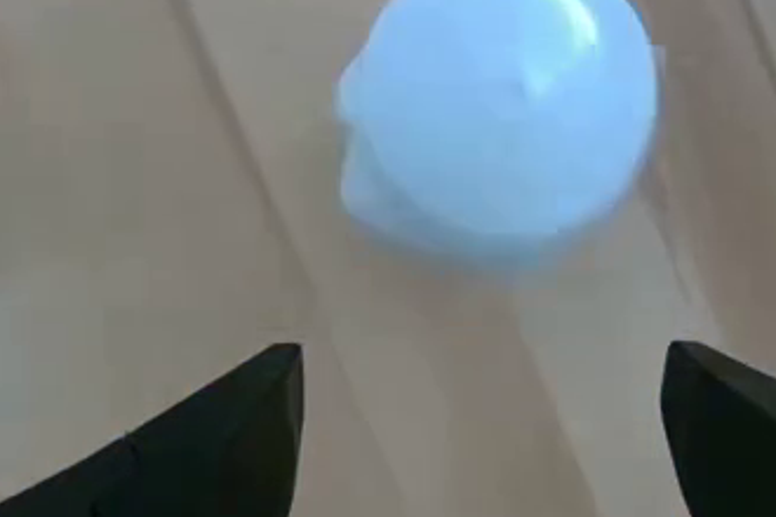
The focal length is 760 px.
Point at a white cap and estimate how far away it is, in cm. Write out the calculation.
Location: (497, 88)
Edge pixels: (371, 29), (629, 186)
Size in pixels = sqrt((629 - 371)**2 + (186 - 29)**2) = 302 px
True size ~ 4.0 cm
Depth = focal length * true size / size in pixels = 760 * 4.0 / 302 = 10.1 cm
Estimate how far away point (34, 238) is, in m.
0.180
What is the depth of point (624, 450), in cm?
18.9
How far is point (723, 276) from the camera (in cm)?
18.6
